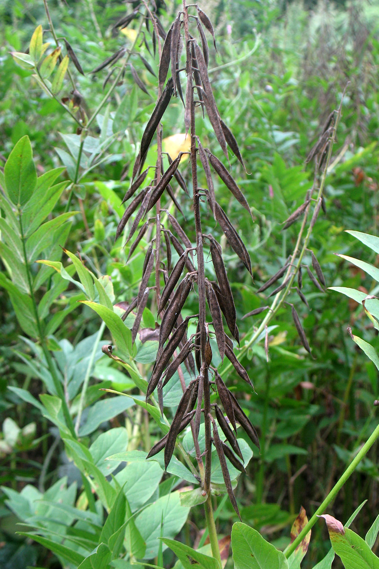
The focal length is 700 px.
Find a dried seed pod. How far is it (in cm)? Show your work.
Position in the image: (224, 467)
Endpoints: (211, 418), (239, 518)
Apparent size = sqrt((239 - 211)^2 + (518 - 418)^2) = 104 px
Real size ≈ 4.8 cm
Depth = focal length * real size / apparent size = 700 * 4.8 / 104 = 32.3 cm
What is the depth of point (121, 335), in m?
0.369
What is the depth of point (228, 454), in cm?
33.3
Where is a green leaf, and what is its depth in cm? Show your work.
Position in the image: (20, 172)
Endpoints: (18, 205), (22, 136)
Apparent size = sqrt((22 - 18)^2 + (205 - 136)^2) = 69 px
Real size ≈ 4.2 cm
Depth = focal length * real size / apparent size = 700 * 4.2 / 69 = 42.6 cm
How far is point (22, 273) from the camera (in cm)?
47.2
